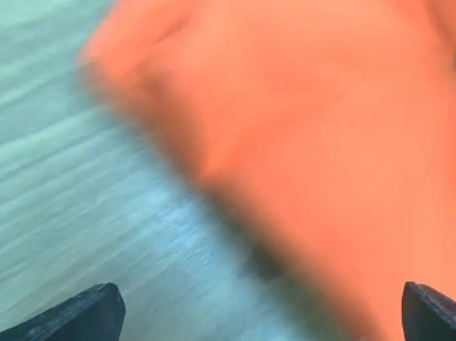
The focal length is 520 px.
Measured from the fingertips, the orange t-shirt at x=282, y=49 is 11.9 cm away.
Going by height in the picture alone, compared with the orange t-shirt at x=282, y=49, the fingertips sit lower.
